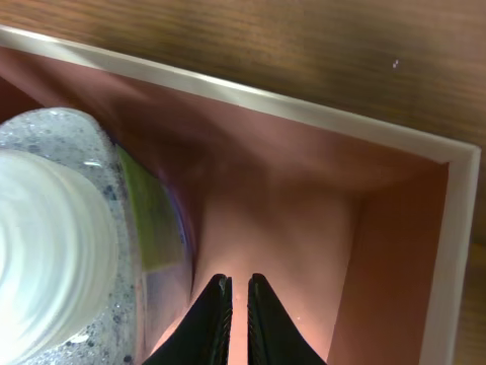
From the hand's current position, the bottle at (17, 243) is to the left.
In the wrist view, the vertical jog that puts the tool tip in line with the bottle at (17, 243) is 35 mm up.
